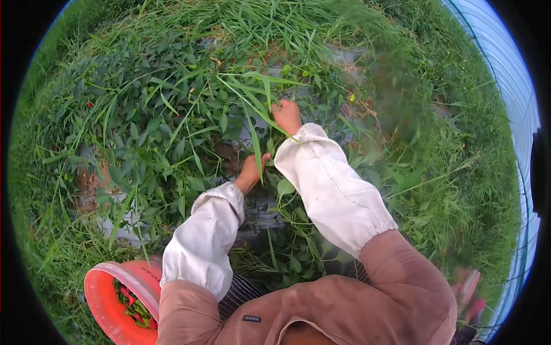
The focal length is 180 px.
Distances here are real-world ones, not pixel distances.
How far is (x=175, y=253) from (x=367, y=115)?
76.3 centimetres

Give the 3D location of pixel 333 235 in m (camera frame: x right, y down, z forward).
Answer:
(0.099, 0.109, 0.286)

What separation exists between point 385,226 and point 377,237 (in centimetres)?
2.2

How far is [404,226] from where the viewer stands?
467 mm

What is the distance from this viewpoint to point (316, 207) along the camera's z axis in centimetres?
34.5

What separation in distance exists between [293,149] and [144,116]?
461 millimetres

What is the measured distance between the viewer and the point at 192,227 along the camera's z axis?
0.958 feet

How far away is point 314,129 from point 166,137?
0.360m

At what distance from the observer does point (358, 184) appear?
31.3cm

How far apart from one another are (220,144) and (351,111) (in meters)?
0.547

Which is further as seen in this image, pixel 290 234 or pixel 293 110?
pixel 290 234

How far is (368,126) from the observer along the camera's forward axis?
2.124 ft

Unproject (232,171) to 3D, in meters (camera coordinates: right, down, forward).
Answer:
(-0.147, -0.006, 0.579)

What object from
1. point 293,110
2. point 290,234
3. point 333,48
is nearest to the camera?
point 293,110

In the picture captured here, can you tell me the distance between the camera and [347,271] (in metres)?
0.391

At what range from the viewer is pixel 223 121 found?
0.384 meters

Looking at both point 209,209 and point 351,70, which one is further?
point 351,70

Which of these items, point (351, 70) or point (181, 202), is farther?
point (351, 70)

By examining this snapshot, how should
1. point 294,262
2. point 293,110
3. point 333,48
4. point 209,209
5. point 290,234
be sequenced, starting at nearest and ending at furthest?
point 209,209
point 294,262
point 293,110
point 290,234
point 333,48

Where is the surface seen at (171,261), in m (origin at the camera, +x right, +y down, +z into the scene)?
(-0.176, 0.148, 0.230)

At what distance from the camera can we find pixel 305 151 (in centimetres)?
37.4

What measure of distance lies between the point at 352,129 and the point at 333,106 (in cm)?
13.0

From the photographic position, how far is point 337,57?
70.5cm
